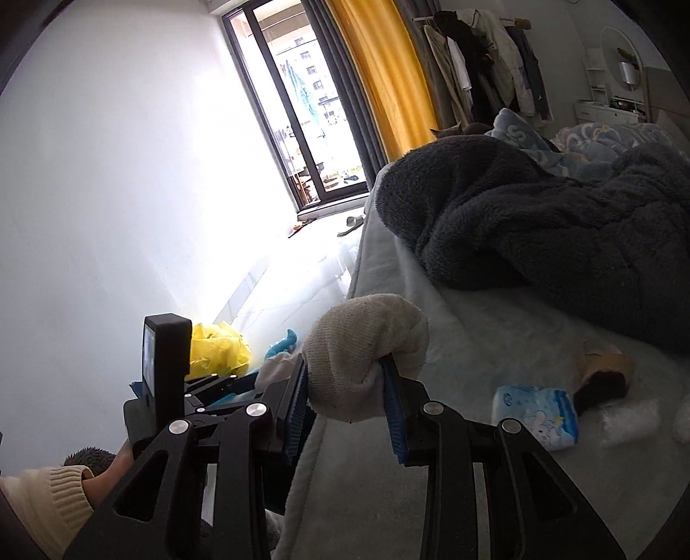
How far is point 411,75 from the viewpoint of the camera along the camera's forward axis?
1300 mm

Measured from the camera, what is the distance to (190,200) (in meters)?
1.136

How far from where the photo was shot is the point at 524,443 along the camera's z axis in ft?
0.172

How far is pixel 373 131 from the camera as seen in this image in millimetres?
1584

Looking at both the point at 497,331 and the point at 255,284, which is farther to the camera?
the point at 255,284

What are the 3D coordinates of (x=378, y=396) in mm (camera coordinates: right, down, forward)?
(14, 44, 102)

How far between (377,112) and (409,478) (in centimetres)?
190.8

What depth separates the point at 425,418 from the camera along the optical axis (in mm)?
71

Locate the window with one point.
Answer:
(302, 121)

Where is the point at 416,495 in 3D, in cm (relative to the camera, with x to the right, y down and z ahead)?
(5.0, 14.3, 13.9)

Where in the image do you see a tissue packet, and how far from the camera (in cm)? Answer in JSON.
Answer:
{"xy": [535, 414], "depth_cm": 14.9}

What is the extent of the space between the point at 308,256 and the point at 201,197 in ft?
2.479

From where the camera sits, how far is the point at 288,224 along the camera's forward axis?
2144mm

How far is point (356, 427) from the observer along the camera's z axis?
0.210m

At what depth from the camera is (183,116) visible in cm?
104.9

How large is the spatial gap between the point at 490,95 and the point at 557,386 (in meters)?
1.808

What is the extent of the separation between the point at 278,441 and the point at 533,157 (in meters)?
0.694

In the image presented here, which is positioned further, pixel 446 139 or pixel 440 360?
pixel 446 139

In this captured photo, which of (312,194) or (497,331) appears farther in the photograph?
(312,194)

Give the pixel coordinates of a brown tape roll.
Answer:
[604, 371]
